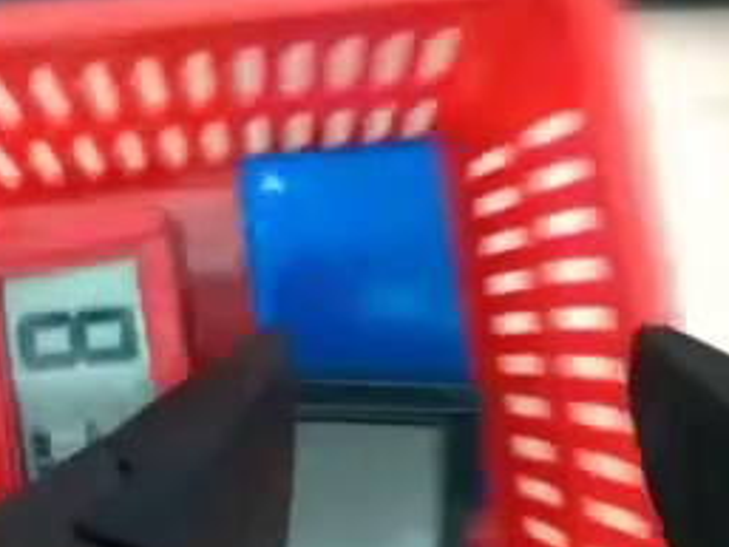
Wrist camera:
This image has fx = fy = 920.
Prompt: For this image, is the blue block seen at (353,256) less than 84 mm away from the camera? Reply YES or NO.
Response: NO.

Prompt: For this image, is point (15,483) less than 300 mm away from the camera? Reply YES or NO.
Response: YES.

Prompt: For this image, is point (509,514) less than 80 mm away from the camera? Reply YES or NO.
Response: NO.

